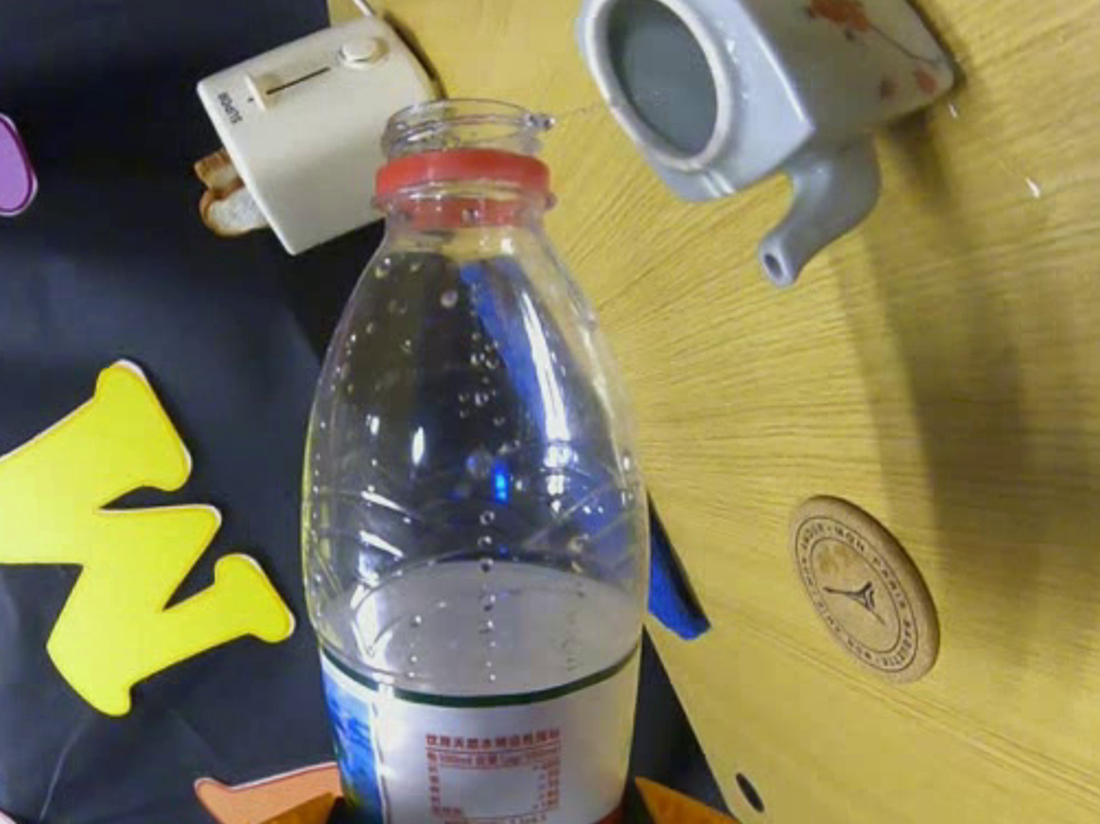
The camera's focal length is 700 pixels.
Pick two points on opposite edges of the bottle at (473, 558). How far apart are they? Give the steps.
Actual size ~ 5.3 cm
Endpoints: (303, 558), (647, 558)
Apparent size = 647 - 303 = 344 px
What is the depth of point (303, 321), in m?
0.63
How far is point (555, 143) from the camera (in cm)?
34.4
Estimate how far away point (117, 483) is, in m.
0.63
